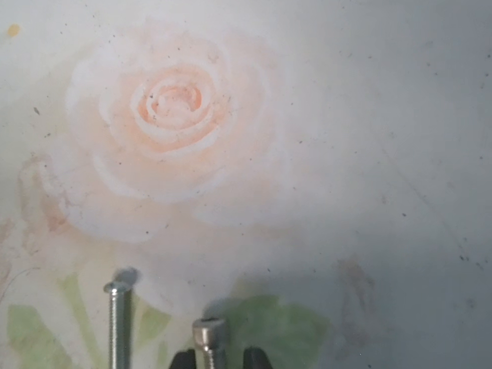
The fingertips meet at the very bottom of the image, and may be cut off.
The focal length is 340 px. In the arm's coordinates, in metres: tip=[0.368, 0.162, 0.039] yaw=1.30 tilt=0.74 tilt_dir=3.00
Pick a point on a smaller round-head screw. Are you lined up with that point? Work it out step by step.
Smaller round-head screw: pixel (118, 333)
Going straight down, the gripper lands at: (220, 345)
Offset right in the image ≈ -0.039 m
Offset up in the image ≈ 0.003 m
Image right, in the arm's axes = (cos(yaw), sin(yaw)) = (cos(1.30), sin(1.30)) = (0.267, 0.964)
Image up, in the arm's axes = (-sin(yaw), cos(yaw)) = (-0.964, 0.267)
Move = offset right × image right + offset up × image up = -0.039 × (0.267, 0.964) + 0.003 × (-0.964, 0.267) = (-0.013, -0.037) m
Target = tip + move = (0.368, 0.162) + (-0.013, -0.037) = (0.355, 0.125) m
Length of the move = √((-0.013)² + (-0.037)²) = 0.039 m
Lined up (within 0.02 m)? 0.039 ≥ 0.02, so no
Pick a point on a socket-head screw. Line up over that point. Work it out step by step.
Socket-head screw: pixel (211, 338)
Going straight down, the gripper lands at: (220, 345)
Offset right in the image ≈ -0.004 m
Offset up in the image ≈ 0.002 m
Image right, in the arm's axes = (cos(yaw), sin(yaw)) = (cos(1.30), sin(1.30)) = (0.267, 0.964)
Image up, in the arm's axes = (-sin(yaw), cos(yaw)) = (-0.964, 0.267)
Move = offset right × image right + offset up × image up = -0.004 × (0.267, 0.964) + 0.002 × (-0.964, 0.267) = (-0.003, -0.003) m
Target = tip + move = (0.368, 0.162) + (-0.003, -0.003) = (0.365, 0.159) m
Length of the move = √((-0.003)² + (-0.003)²) = 0.004 m
Lined up before the move (within 0.02 m)? 0.004 < 0.02, so yes
